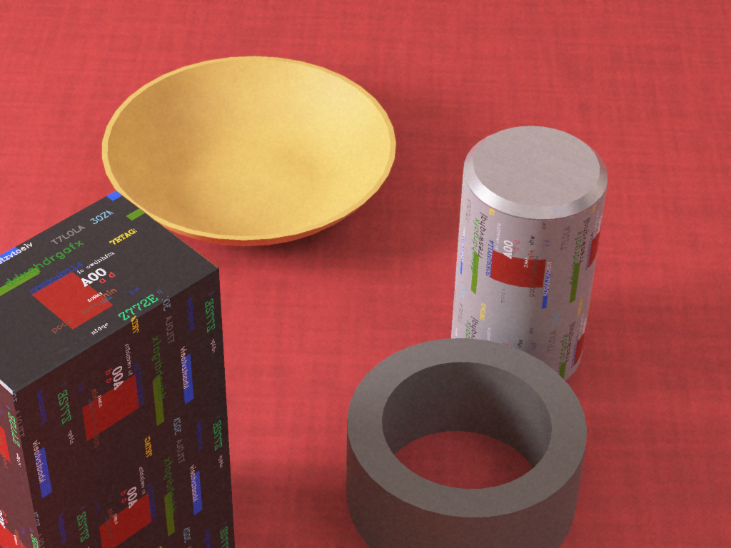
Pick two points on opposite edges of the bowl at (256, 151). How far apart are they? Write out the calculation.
Actual size ≈ 15.9 cm
Edges: (102, 151), (395, 151)
Size in the image = 395 − 102 = 293 px
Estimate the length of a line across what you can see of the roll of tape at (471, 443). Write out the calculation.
Actual size ≈ 10.5 cm
Edges: (347, 443), (585, 443)
Size in the image = 585 − 347 = 238 px
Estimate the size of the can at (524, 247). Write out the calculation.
Actual size ≈ 10.5 cm
Edges: (510, 345), (542, 127)
Size in the image = √((542 − 510)² + (345 − 127)²) = 220 px
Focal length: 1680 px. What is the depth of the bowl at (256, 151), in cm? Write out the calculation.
Distance = focal length × actual size / size in the image = 1680 × 15.9 / 293 = 91.2 cm
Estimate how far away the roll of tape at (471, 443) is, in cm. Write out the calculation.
Distance = focal length × actual size / size in the image = 1680 × 10.5 / 238 = 74.1 cm
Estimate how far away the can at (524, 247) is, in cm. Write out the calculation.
Distance = focal length × actual size / size in the image = 1680 × 10.5 / 220 = 80.2 cm
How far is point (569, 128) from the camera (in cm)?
98.7
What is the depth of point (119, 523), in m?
0.681
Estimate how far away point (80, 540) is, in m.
0.667
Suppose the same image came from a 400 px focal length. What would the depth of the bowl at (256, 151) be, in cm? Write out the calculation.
Distance = focal length × actual size / size in the image = 400 × 15.9 / 293 = 21.7 cm
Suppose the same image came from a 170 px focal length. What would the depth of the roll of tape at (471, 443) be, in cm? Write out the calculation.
Distance = focal length × actual size / size in the image = 170 × 10.5 / 238 = 7.5 cm
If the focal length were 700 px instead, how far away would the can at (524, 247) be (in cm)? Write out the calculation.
Distance = focal length × actual size / size in the image = 700 × 10.5 / 220 = 33.4 cm
